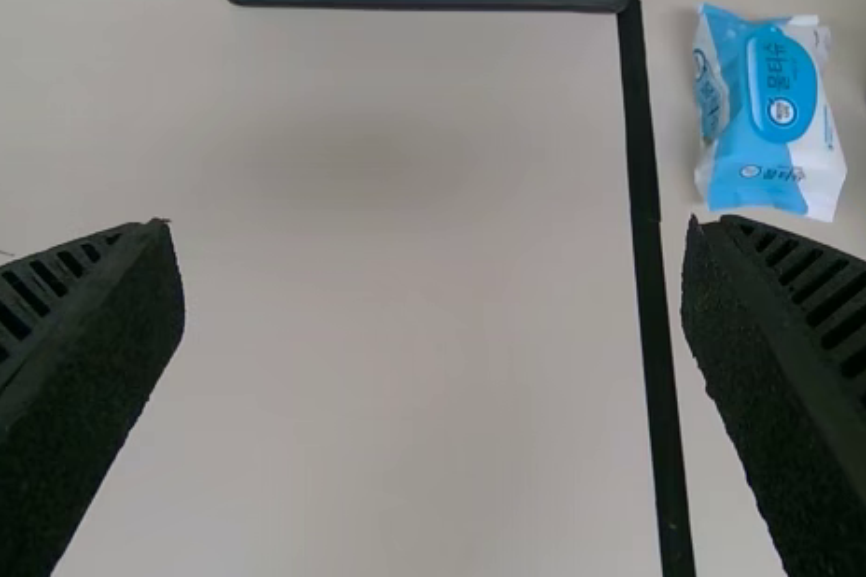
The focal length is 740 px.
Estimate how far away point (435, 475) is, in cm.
40.7
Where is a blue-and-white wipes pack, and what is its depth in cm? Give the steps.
Pixel: (771, 154)
Edge pixels: (766, 21), (771, 206)
Apparent span = sqrt((771 - 766)**2 + (206 - 21)**2) = 185 px
Actual span ~ 12.1 cm
Depth = focal length * actual span / apparent span = 740 * 12.1 / 185 = 48.4 cm
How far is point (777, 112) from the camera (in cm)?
44.4
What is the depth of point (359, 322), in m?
0.443
